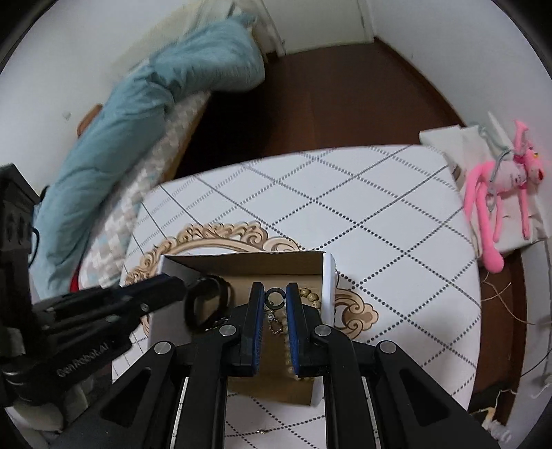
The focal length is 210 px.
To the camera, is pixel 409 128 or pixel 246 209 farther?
pixel 409 128

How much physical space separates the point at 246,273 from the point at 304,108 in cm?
109.4

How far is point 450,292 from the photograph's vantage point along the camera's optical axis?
0.160 metres

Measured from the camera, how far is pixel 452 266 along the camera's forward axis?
0.168 m

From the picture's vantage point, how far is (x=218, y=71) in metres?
0.608

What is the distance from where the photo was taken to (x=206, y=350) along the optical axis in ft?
0.208

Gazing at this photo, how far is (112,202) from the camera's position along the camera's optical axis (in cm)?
41.9

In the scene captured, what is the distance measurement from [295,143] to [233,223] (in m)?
0.784

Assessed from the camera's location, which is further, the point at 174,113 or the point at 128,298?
the point at 174,113

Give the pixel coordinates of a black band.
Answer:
(207,304)

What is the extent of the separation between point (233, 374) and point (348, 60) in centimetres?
182.4

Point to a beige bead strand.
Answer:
(311, 297)

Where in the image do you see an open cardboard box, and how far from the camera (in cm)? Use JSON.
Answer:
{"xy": [242, 263], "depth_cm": 20.6}

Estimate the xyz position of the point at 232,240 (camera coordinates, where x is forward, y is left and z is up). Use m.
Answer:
(0.278, 0.055, -0.008)

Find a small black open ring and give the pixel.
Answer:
[275, 299]

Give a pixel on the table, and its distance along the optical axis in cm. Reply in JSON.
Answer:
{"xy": [380, 214], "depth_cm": 22.2}

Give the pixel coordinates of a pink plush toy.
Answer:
(500, 193)

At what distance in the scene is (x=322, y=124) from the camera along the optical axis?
3.042ft

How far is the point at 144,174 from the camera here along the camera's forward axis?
0.448m

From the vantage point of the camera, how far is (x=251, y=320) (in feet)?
0.275

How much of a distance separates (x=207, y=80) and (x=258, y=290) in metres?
0.802

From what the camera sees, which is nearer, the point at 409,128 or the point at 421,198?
the point at 421,198

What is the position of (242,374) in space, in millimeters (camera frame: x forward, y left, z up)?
(64, 11, -50)
